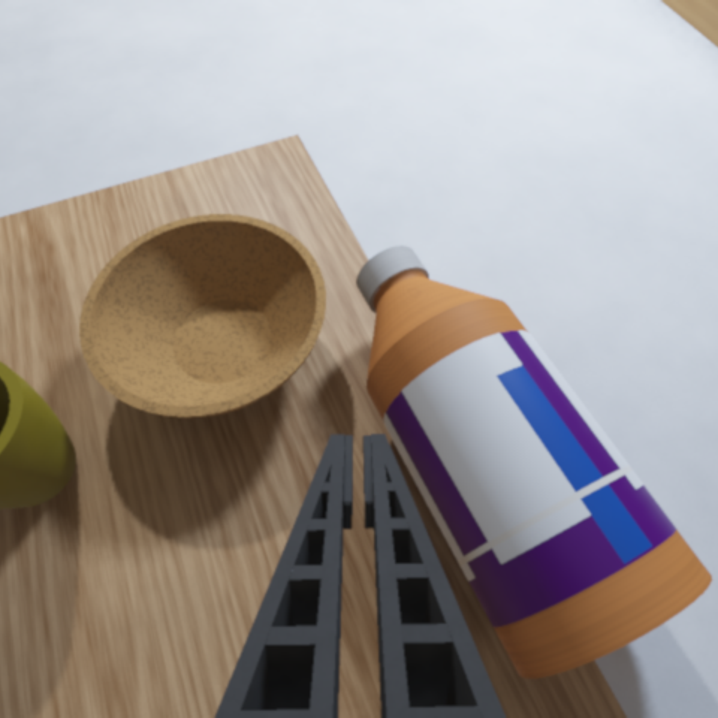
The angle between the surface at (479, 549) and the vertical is 27°.
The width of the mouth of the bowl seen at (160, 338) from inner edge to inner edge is 9.5 cm.
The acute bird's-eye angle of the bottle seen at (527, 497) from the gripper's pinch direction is 65°.
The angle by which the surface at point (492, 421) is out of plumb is 73°.
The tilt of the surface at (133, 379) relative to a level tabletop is 55°.
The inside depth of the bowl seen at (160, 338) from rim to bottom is 3.0 cm.
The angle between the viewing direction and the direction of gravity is 29°.
